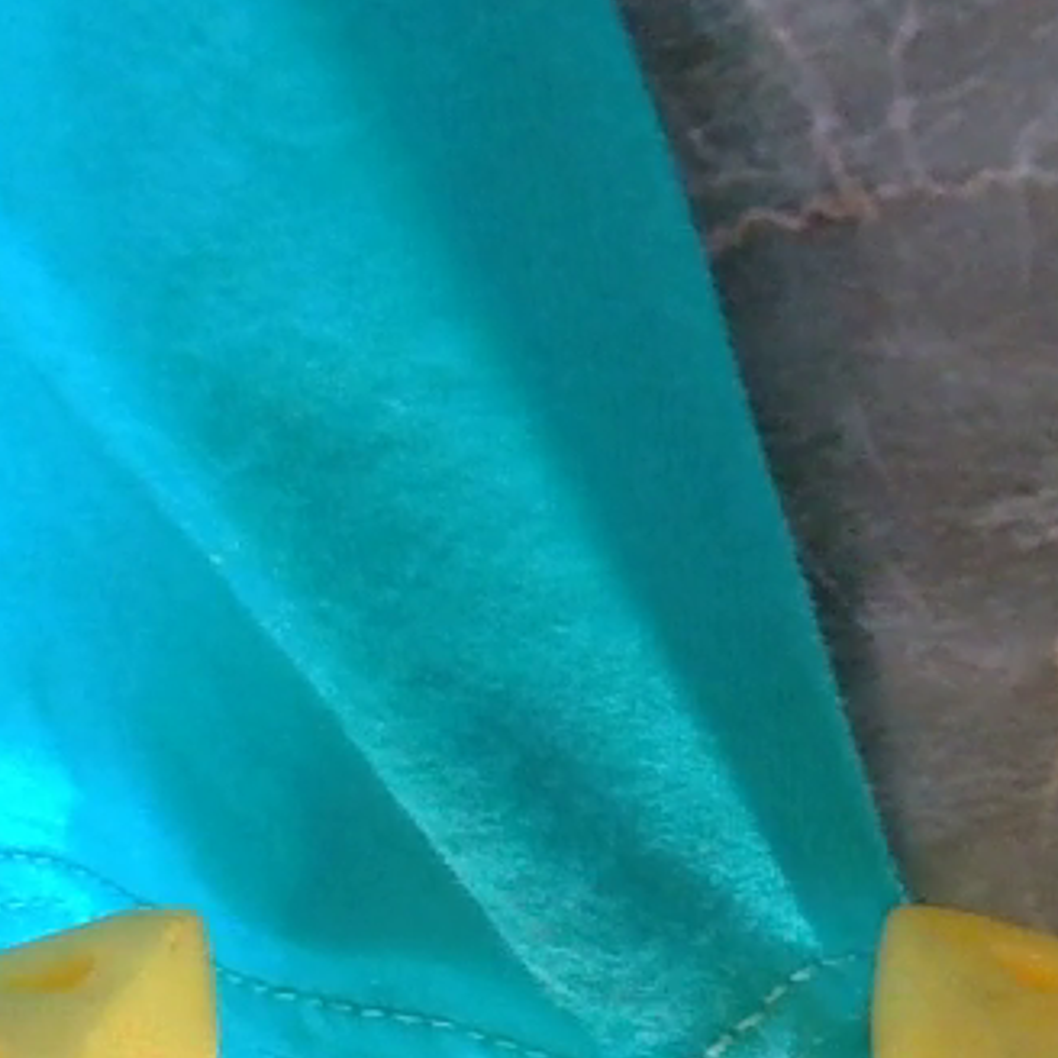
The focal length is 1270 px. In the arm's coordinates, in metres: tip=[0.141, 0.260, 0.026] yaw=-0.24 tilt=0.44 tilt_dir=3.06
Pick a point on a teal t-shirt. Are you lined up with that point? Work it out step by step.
Teal t-shirt: pixel (120, 414)
Where the gripper would land: (544, 966)
Gap right in the image ~ -0.028 m
Gap up in the image ~ 0.042 m
Image right, in the arm's axes = (cos(yaw), sin(yaw)) = (cos(-0.24), sin(-0.24)) = (0.971, -0.238)
Image up, in the arm's axes = (-sin(yaw), cos(yaw)) = (0.238, 0.971)
Move = gap right * image right + gap up * image up = -0.028 * (0.971, -0.238) + 0.042 * (0.238, 0.971) = (-0.017, 0.047) m
Goal = tip + move = (0.141, 0.260) + (-0.017, 0.047) = (0.124, 0.307) m
Length of the move = sqrt((-0.017)**2 + 0.047**2) = 0.050 m
Lined up (within 0.02 m)? 0.050 >= 0.02, so no
